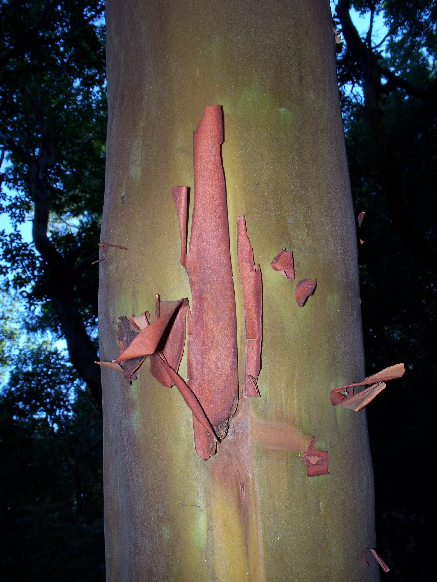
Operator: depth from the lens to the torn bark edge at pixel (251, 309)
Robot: 43.7 cm
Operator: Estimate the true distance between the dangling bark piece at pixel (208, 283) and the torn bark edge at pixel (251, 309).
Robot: 4.4 cm
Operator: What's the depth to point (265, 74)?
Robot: 47.9 cm
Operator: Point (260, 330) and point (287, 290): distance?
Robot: 4.6 cm
